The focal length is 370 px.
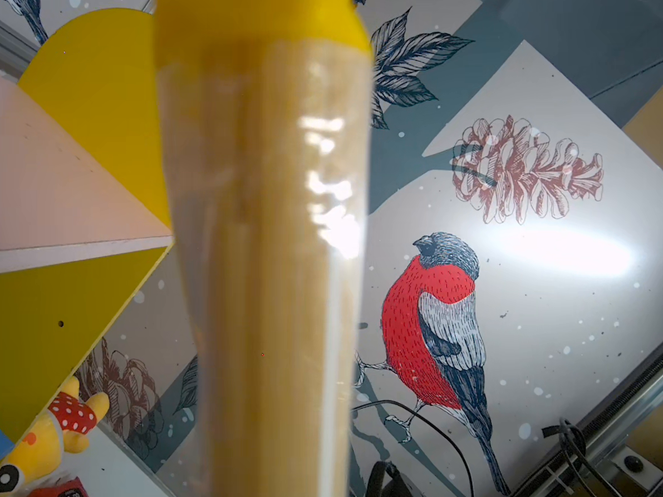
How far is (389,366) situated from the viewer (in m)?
0.696

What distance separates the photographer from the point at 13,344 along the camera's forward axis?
32.1 cm

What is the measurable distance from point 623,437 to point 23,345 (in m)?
0.895

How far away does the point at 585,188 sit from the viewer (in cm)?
69.6

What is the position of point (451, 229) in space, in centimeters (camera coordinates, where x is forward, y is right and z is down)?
(68.6, 19.5, -2.9)

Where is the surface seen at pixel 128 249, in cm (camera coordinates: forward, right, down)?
(24.4, -14.3, 0.0)

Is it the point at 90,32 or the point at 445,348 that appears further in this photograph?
the point at 445,348

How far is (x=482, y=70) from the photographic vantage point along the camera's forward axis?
0.672 m

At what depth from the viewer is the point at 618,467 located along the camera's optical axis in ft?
2.272

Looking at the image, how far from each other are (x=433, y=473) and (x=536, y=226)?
1.463ft

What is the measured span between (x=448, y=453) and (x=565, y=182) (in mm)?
478

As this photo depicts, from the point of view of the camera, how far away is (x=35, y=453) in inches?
16.11

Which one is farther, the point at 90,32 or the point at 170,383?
the point at 170,383

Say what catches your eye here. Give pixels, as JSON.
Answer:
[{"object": "held pack", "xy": [272, 286]}]

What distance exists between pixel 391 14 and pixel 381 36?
1.37 inches

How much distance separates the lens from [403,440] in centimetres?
70.8

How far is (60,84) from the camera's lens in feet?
1.027
